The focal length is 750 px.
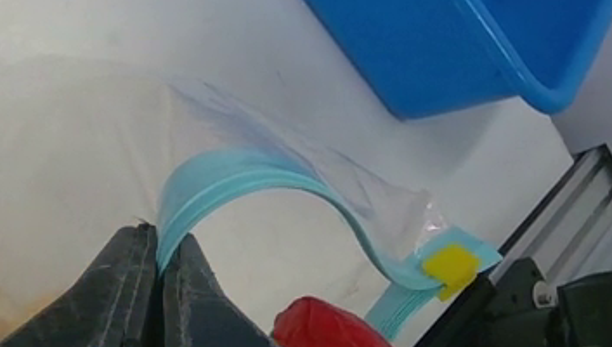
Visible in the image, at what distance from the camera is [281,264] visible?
18.98 inches

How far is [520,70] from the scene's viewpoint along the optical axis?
0.50 metres

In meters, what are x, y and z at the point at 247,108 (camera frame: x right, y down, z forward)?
(-0.040, -0.043, 0.501)

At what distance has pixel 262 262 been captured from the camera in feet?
1.55

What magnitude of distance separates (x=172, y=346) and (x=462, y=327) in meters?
0.50

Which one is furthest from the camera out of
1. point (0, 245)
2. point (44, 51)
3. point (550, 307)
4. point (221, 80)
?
point (550, 307)

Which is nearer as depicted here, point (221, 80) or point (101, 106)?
point (101, 106)

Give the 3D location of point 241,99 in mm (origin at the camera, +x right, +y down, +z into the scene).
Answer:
(-44, -49, 502)

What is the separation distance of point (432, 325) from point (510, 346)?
0.175ft

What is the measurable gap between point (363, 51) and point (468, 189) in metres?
0.16

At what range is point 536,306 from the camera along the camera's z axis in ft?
1.96

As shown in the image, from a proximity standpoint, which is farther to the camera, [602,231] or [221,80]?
[602,231]

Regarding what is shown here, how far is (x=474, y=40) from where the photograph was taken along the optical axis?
19.98 inches

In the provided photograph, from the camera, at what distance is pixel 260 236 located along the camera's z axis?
47.7cm

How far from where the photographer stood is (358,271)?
20.60 inches

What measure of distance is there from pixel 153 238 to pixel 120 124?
1.012 feet

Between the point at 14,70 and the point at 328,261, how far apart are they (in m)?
0.24

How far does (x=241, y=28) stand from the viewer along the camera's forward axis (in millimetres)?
521

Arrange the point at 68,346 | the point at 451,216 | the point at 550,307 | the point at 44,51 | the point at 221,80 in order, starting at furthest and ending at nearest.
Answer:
the point at 451,216
the point at 550,307
the point at 221,80
the point at 44,51
the point at 68,346

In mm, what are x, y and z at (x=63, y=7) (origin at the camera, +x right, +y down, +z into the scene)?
(-144, -98, 428)

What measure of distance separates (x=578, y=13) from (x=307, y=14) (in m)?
0.21

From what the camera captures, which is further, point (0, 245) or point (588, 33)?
point (588, 33)

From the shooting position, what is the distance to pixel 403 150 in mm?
599
